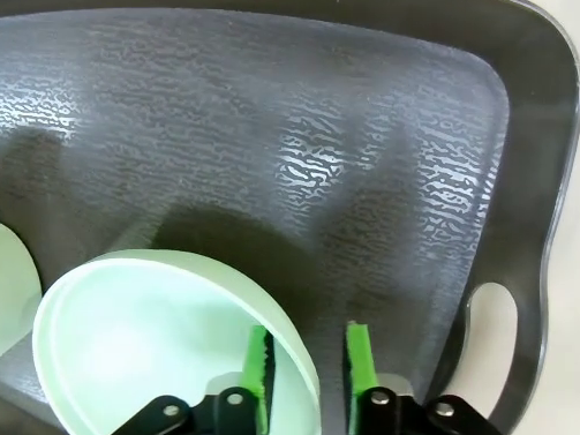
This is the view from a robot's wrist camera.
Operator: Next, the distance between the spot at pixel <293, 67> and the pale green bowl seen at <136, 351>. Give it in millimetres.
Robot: about 131 millimetres
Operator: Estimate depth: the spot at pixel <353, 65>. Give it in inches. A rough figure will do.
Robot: about 6 inches
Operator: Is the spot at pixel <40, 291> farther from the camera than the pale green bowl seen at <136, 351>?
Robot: yes
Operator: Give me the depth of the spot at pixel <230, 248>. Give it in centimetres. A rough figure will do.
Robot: about 17 centimetres
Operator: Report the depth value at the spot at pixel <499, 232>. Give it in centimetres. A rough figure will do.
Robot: about 15 centimetres
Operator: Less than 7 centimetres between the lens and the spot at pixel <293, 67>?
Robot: no
